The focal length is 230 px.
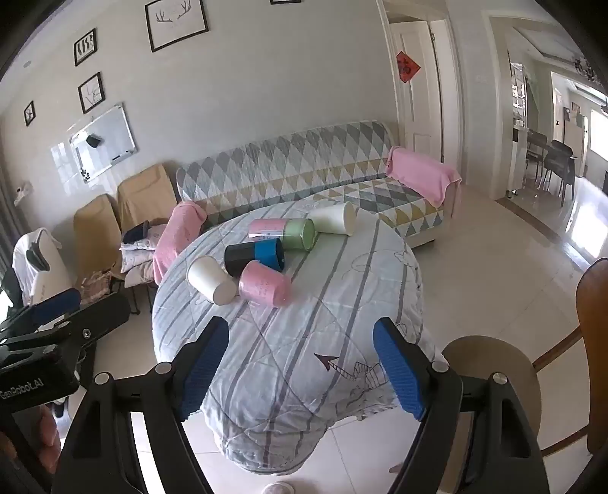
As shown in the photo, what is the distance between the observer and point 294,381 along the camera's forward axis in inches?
10.94

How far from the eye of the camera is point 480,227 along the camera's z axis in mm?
1514

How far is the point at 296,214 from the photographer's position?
0.620 meters

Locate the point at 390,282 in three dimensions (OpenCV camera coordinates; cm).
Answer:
(15.2, 3.8, 37.3)

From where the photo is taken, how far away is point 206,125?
1.342 m

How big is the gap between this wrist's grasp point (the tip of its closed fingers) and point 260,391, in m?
0.207

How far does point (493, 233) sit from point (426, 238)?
804mm

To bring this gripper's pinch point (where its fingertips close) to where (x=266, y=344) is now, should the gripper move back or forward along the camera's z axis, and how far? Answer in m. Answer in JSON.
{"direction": "forward", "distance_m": 0.198}

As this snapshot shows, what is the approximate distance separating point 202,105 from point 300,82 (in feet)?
2.338

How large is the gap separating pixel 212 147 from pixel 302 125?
0.665 meters

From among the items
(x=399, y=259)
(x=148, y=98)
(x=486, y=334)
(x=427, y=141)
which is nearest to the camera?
(x=399, y=259)

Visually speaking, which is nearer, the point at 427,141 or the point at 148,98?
the point at 148,98

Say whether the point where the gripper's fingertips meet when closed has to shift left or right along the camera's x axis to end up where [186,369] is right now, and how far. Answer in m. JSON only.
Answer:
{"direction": "left", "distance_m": 0.044}

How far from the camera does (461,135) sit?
71.80 inches

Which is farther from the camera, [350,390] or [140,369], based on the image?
[140,369]

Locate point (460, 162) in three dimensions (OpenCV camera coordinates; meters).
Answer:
(1.817, -1.094, 2.028)

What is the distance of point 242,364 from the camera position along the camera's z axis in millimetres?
305

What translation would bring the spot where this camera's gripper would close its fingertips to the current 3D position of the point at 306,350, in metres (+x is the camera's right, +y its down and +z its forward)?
(0.008, 0.089, 0.178)

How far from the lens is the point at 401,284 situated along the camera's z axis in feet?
1.195

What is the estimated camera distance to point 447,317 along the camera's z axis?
1019 millimetres

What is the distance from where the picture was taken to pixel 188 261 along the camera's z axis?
0.547 m

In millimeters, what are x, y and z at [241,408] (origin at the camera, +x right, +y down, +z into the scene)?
(-79, 204, 268)

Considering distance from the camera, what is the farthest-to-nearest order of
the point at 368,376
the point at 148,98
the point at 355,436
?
the point at 148,98 → the point at 355,436 → the point at 368,376

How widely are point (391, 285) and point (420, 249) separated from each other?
126.8 cm

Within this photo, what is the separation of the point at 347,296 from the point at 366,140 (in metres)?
1.503

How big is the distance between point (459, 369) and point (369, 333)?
38.2cm

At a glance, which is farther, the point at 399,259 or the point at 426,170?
the point at 426,170
